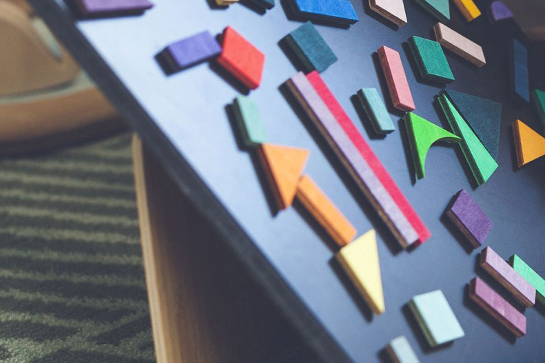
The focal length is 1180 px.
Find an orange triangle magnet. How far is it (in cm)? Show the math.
Pixel: (283, 170)
Edges: (279, 146), (287, 207)
Size in pixels = sqrt((287 - 279)^2 + (207 - 146)^2) = 62 px
True size: about 3.5 cm
Depth = focal length * true size / size in pixels = 1180 * 3.5 / 62 = 66.6 cm
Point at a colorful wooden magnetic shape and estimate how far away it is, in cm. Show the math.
Pixel: (357, 158)
Edges: (297, 74), (418, 241)
Size in pixels = sqrt((418 - 297)^2 + (241 - 74)^2) = 206 px
True size: about 12.4 cm
Depth = focal length * true size / size in pixels = 1180 * 12.4 / 206 = 71.0 cm
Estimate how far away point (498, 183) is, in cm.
80.8
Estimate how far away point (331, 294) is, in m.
0.660
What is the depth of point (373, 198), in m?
0.701
